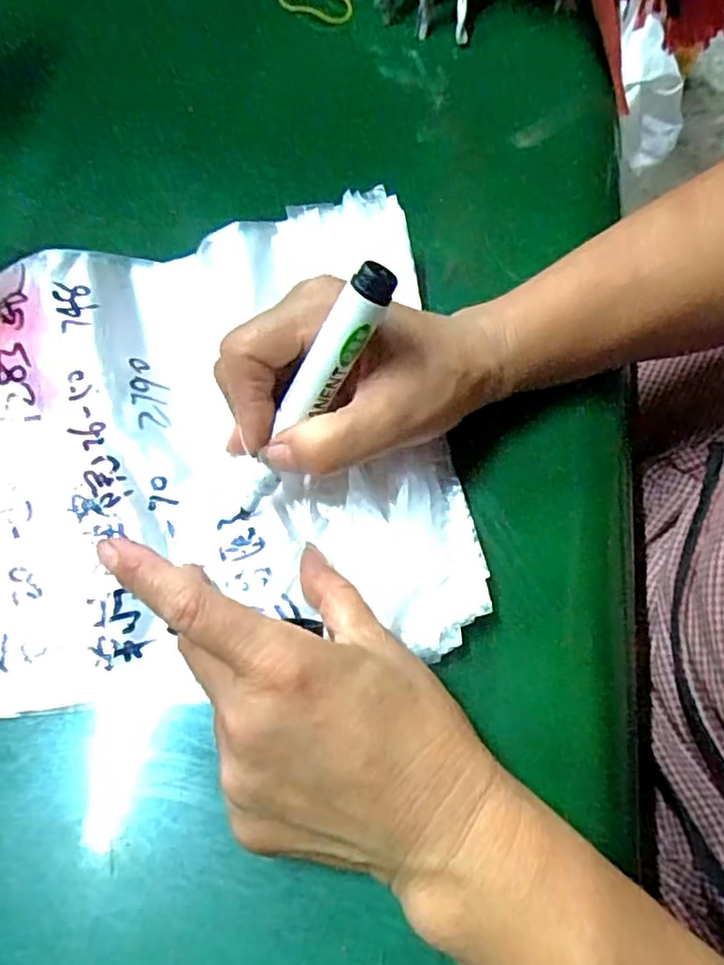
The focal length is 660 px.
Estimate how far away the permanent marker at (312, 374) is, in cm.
25.5
